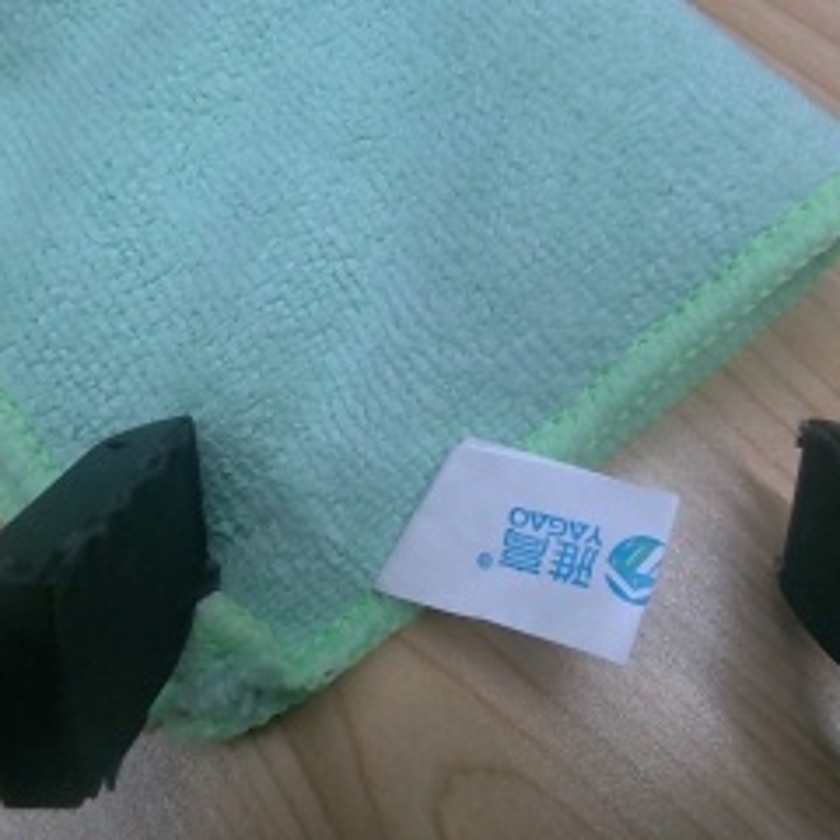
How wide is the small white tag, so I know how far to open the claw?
2.0 centimetres
